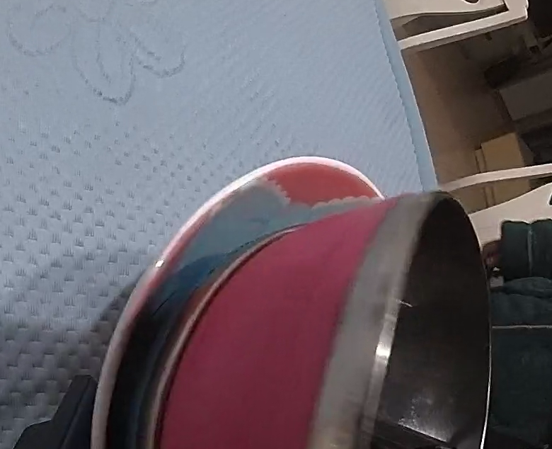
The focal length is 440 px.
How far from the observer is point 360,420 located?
0.202 ft

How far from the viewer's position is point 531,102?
4257 mm

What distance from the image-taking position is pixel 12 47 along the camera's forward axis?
0.430 ft

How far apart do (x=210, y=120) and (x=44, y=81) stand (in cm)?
7.6

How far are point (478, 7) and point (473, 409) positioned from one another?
3.307 feet

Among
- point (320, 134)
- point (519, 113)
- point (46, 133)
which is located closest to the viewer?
point (46, 133)

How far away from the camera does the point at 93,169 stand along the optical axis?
14.5 centimetres

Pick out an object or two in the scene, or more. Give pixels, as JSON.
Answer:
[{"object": "maroon steel-rimmed bowl", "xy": [235, 409]}]

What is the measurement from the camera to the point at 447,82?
3004mm

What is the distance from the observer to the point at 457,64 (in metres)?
3.457

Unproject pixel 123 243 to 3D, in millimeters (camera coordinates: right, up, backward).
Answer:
(-53, -6, -146)

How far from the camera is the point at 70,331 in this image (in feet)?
0.410

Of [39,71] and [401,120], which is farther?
[401,120]

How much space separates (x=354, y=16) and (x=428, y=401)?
312 mm

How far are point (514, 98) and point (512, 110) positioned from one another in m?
0.146

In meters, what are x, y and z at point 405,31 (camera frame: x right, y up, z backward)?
(0.341, 0.484, -0.991)

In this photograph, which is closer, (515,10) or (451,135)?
(515,10)

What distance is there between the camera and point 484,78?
419.3cm
